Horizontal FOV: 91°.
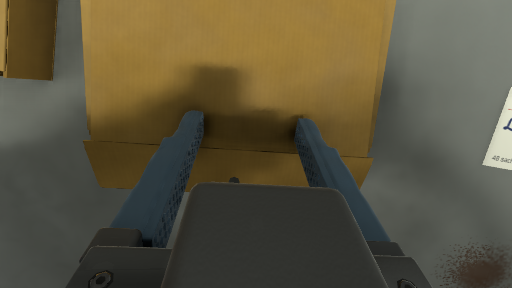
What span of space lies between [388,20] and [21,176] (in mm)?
327

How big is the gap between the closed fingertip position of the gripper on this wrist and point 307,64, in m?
0.06

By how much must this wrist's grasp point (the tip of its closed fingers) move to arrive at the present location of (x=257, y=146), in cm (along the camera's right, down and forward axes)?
(0.5, 1.4, 0.5)

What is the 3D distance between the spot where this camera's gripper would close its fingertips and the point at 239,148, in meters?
0.02

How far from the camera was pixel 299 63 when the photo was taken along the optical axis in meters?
0.17

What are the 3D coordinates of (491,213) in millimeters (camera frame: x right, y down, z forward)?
(243, 72, 261)

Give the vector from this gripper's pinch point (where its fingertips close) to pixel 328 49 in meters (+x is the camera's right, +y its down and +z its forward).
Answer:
(0.052, -0.052, 0.001)

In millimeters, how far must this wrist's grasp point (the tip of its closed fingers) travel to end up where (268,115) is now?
15

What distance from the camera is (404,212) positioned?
0.26 meters

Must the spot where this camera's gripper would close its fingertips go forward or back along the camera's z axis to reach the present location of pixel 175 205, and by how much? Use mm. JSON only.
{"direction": "back", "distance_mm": 68}

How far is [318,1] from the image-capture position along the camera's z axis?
16.5 centimetres

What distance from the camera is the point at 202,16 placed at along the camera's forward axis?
0.532ft

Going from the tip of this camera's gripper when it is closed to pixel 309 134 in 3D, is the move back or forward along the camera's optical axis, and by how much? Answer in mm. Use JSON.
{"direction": "back", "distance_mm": 22}

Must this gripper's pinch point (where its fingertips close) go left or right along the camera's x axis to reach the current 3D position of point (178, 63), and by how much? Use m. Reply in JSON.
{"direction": "left", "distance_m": 0.047}

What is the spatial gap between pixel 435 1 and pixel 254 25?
169 millimetres

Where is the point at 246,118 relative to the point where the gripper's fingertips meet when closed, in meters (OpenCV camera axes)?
(-0.003, -0.005, 0.003)

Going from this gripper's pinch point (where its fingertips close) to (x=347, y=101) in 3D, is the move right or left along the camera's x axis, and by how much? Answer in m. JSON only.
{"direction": "right", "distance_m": 0.067}

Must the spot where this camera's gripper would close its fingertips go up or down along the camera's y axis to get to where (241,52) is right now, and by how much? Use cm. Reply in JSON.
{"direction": "up", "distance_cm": 4.8}

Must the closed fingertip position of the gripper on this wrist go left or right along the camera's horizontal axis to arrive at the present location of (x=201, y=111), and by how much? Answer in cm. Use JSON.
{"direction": "left", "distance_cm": 3.3}

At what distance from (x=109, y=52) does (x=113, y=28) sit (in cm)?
1.5
